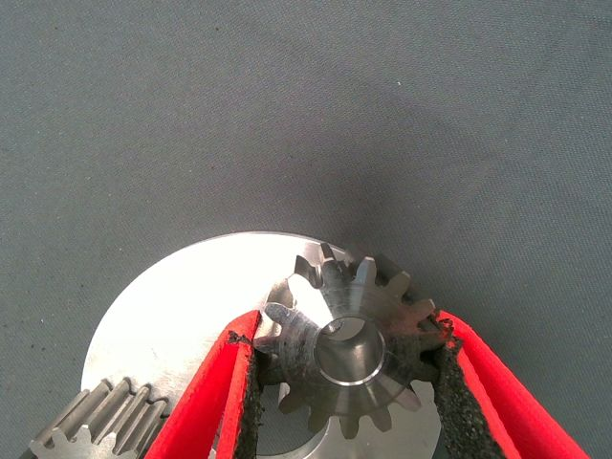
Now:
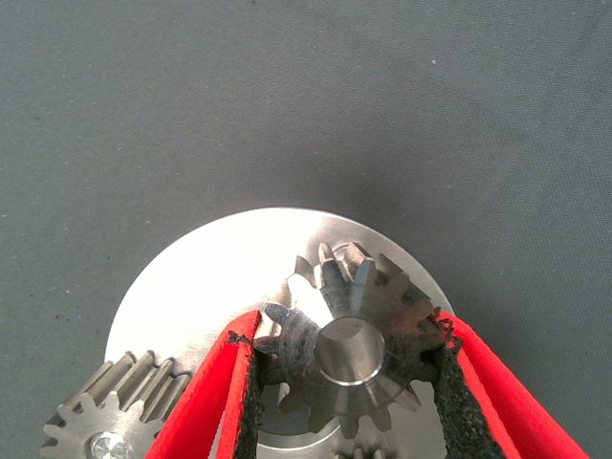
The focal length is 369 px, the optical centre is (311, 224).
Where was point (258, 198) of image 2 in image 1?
[229, 223]
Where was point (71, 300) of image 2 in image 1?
[46, 329]
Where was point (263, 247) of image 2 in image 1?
[235, 271]
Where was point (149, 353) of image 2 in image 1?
[125, 380]
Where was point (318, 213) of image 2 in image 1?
[289, 237]
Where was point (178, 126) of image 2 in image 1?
[146, 154]
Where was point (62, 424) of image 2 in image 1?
out of view
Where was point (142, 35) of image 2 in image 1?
[108, 66]
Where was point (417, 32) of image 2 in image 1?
[382, 54]
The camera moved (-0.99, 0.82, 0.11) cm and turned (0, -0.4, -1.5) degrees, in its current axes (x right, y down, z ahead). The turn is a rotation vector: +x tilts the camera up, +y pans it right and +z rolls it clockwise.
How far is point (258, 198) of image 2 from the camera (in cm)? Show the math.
Match in image 1: (229, 223)
Lens distortion: small
With the camera's turn undone = (229, 223) rotated by (0, 0.4, 1.5) degrees = (232, 221)
Disparity in x = 232 − 258 = -26 px
Pixels from centre = 232 − 311 = -79 px
Depth = (focal length × move right − pixels from centre × move ahead) ÷ disparity = (369 × (-0.99) − (-79) × 0.11) ÷ (-26) = (-365.31 − (-8.69)) ÷ (-26) = -356.62 ÷ (-26) = 13.7 cm
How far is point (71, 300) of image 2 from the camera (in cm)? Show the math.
Match in image 1: (46, 329)
Lens distortion: small
With the camera's turn undone = (46, 329) rotated by (0, 0.4, 1.5) degrees = (47, 322)
Disparity in x = 47 − 71 = -24 px
Pixels from centre = 47 − 311 = -264 px
Depth = (focal length × move right − pixels from centre × move ahead) ÷ disparity = (369 × (-0.99) − (-264) × 0.11) ÷ (-24) = (-365.31 − (-29.04)) ÷ (-24) = -336.27 ÷ (-24) = 14.0 cm
